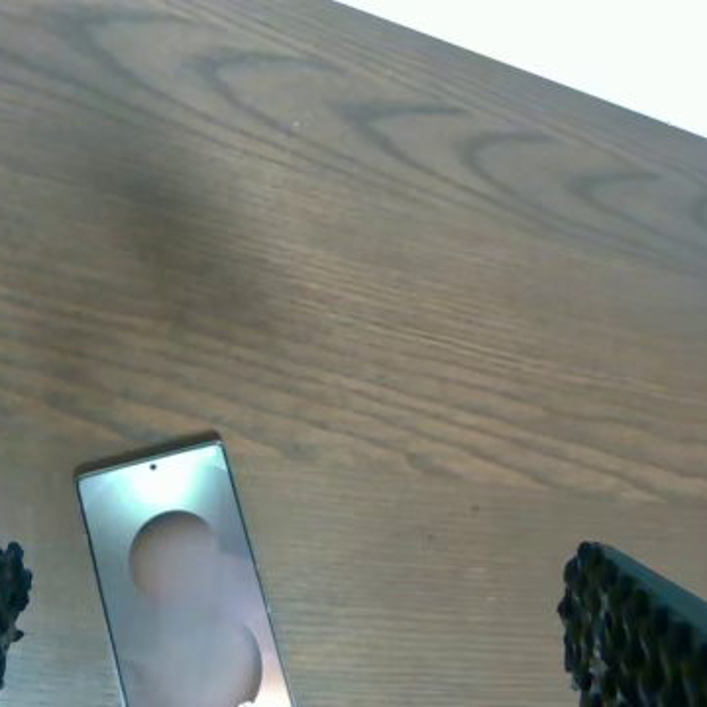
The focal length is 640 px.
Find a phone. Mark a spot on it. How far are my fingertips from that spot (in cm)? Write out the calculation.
Where the fingertips would meet: at (290, 580), depth ≈ 9.5 cm
Phone: at (165, 531), depth ≈ 31.6 cm
Ahead = object depth - fingertip depth = 31.6 - 9.5 = 22.1 cm
Right of the fingertips ≈ -6.4 cm
Down from the fingertips ≈ 5.4 cm
Distance = sqrt(ahead^2 + right^2 + down^2) = sqrt(22.1^2 + (-6.4)^2 + 5.4^2) = 23.6 cm
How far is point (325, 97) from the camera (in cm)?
45.0
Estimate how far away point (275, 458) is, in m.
0.356
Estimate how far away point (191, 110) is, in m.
0.406
